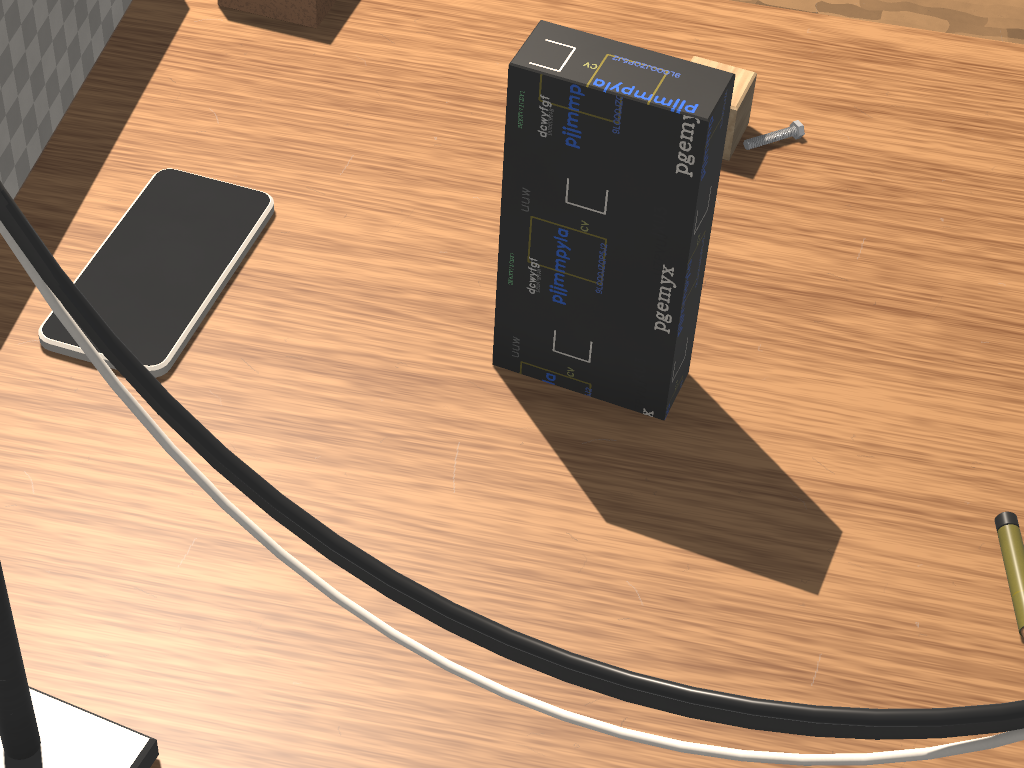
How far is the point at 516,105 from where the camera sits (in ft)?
2.80

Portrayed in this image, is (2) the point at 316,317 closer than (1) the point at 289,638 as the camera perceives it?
No

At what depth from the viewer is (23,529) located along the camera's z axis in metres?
0.88

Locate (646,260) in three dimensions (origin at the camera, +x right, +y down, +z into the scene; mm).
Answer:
(62, -57, 885)

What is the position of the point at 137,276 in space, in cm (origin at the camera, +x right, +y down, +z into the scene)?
(-19.3, -5.5, 99.5)

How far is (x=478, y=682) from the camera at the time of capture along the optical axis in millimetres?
619

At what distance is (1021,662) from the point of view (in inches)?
33.74

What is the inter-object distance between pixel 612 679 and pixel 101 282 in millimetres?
491

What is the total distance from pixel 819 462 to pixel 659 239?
146 mm

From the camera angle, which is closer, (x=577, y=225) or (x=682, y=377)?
(x=577, y=225)

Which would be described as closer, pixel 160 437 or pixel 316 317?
pixel 160 437

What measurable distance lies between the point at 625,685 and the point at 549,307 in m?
0.37

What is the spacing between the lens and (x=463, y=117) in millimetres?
1114

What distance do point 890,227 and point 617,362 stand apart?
0.21m

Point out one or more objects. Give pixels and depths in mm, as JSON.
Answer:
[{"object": "bolt", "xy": [776, 135], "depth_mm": 1105}]

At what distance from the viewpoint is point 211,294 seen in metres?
0.99

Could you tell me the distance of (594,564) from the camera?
0.89 meters

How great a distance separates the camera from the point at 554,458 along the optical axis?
3.052ft
